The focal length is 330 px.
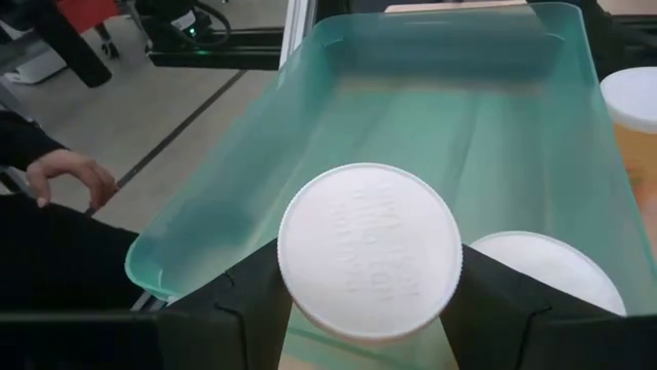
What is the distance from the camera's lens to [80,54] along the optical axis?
34.3cm

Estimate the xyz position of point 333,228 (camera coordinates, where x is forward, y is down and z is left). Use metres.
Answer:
(0.080, 0.010, -0.001)

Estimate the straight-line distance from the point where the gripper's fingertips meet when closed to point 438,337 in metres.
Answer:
0.078

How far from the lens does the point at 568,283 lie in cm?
9.3

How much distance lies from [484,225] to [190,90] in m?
2.246

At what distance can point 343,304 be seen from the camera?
0.071 m

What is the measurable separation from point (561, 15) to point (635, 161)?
120 mm

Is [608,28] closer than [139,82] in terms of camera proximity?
Yes

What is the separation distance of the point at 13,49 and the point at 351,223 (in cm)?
301.8

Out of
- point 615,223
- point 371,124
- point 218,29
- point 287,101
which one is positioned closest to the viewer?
point 615,223

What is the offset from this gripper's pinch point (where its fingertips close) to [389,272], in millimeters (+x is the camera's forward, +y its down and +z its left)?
(-35, 1, -3)

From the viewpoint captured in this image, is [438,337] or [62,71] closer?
[438,337]

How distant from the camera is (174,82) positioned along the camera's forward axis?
224.6 cm

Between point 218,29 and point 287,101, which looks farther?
point 218,29

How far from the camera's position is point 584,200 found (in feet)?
0.524

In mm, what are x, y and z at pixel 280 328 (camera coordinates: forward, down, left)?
(86, 37, 13)

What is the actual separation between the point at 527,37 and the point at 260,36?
309mm

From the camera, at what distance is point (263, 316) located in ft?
0.229

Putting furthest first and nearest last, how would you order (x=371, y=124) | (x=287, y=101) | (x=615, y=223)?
(x=371, y=124), (x=287, y=101), (x=615, y=223)

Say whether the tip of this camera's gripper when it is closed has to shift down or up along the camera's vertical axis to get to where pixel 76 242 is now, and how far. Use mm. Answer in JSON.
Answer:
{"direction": "down", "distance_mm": 73}

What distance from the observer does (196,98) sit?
2026mm

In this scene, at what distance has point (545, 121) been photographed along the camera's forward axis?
236mm

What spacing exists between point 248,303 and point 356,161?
19.6 centimetres

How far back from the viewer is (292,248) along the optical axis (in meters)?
0.079

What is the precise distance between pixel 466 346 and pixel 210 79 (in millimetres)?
2367

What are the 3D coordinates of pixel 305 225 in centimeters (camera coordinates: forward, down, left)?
(8.1, 0.9, 0.6)

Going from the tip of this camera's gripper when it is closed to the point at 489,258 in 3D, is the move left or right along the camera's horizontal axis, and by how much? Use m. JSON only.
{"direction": "right", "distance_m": 0.029}
